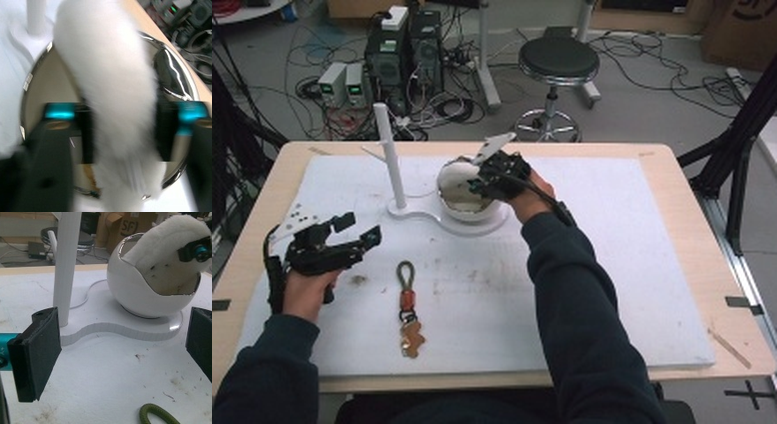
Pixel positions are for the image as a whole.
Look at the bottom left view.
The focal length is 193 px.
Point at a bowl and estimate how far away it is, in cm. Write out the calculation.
Pixel: (140, 295)
Edges: (110, 255), (185, 306)
Apparent span = √((185 − 110)² + (306 − 255)²) = 91 px
Actual span ≈ 12.6 cm
Depth = focal length × actual span ÷ apparent span = 193 × 12.6 ÷ 91 = 26.7 cm
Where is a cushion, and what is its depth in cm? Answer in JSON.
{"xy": [166, 252], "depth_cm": 23.3}
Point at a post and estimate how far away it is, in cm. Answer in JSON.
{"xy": [67, 255], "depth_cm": 19.2}
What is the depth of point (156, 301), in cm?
24.8
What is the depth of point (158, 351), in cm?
26.0
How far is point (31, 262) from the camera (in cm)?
202.5
